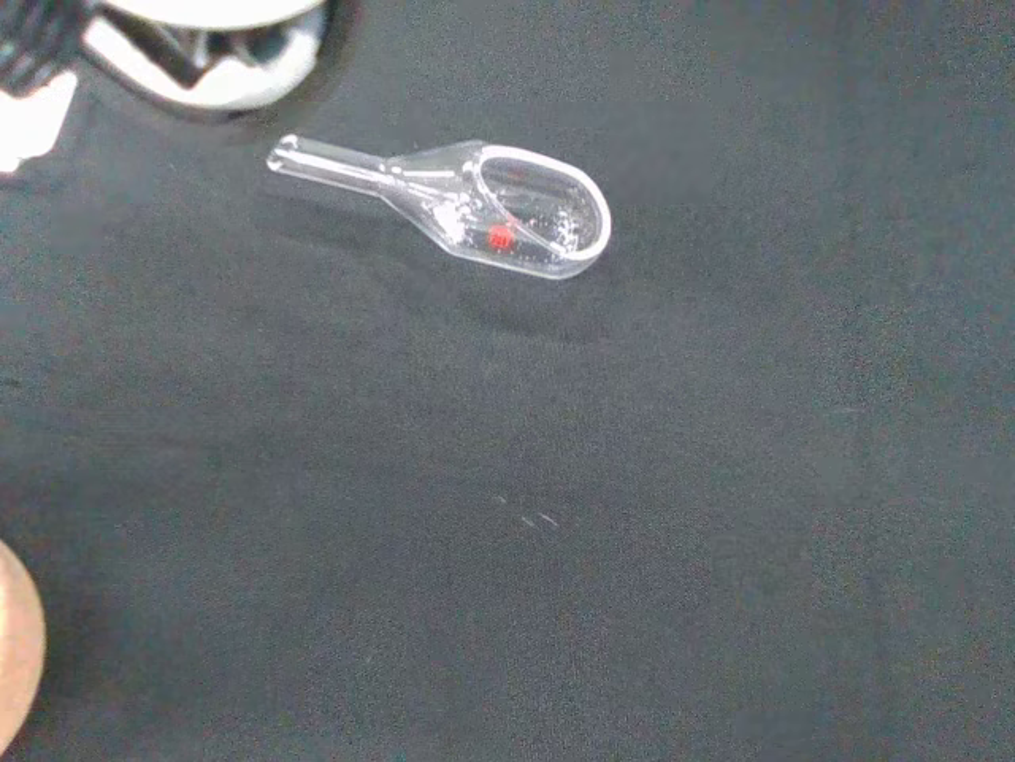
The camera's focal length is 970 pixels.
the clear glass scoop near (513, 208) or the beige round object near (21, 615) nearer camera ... beige round object
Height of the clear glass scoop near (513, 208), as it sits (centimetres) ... 2.5
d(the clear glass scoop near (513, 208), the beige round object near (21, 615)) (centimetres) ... 17.5
